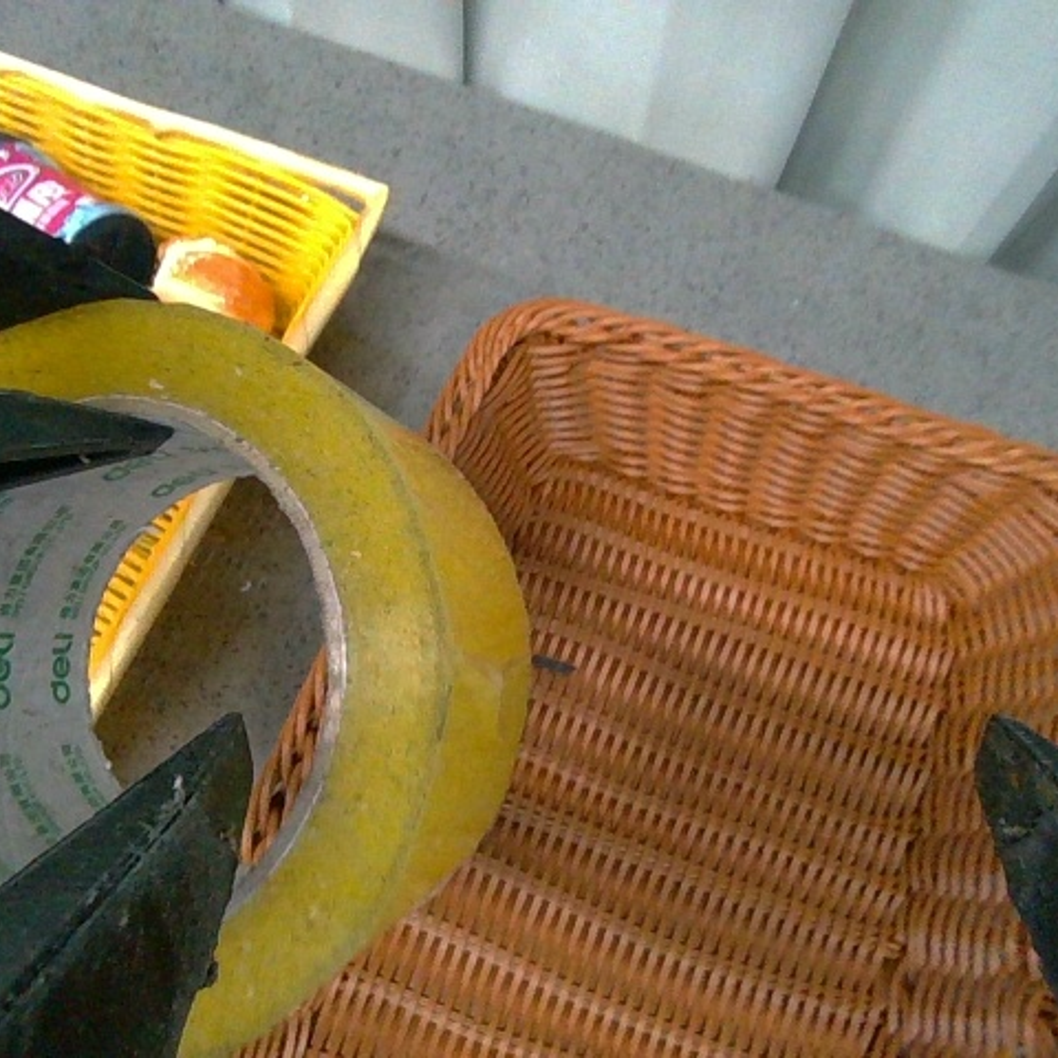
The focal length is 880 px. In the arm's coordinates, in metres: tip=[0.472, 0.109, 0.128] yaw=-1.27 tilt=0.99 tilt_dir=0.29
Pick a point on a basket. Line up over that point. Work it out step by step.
Basket: at (790, 730)
Where the gripper would land: (529, 895)
Error right in the picture ≈ 0.093 m
Error up in the picture ≈ 0.057 m
Picture right, in the arm's axes = (cos(yaw), sin(yaw)) = (cos(-1.27), sin(-1.27)) = (0.296, -0.955)
Picture up, in the arm's axes = (-sin(yaw), cos(yaw)) = (0.955, 0.296)
Move = error right · picture right + error up · picture up = 0.093 · (0.296, -0.955) + 0.057 · (0.955, 0.296) = (0.082, -0.072) m
Target = tip + move = (0.472, 0.109) + (0.082, -0.072) = (0.554, 0.037) m
Length of the move = √(0.082² + (-0.072)²) = 0.109 m
Lined up before moving (within 0.02 m)? 0.109 ≥ 0.02, so no
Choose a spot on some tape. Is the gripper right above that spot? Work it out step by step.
Tape: at (175, 640)
Where the gripper would land: (529, 895)
Error right in the picture ≈ -0.134 m
Error up in the picture ≈ 0.087 m
Picture right, in the arm's axes = (cos(yaw), sin(yaw)) = (cos(-1.27), sin(-1.27)) = (0.296, -0.955)
Picture up, in the arm's axes = (-sin(yaw), cos(yaw)) = (0.955, 0.296)
Move = error right · picture right + error up · picture up = -0.134 · (0.296, -0.955) + 0.087 · (0.955, 0.296) = (0.043, 0.154) m
Target = tip + move = (0.472, 0.109) + (0.043, 0.154) = (0.515, 0.263) m
Length of the move = √(0.043² + 0.154²) = 0.160 m
Lined up (within 0.02 m)? 0.160 ≥ 0.02, so no
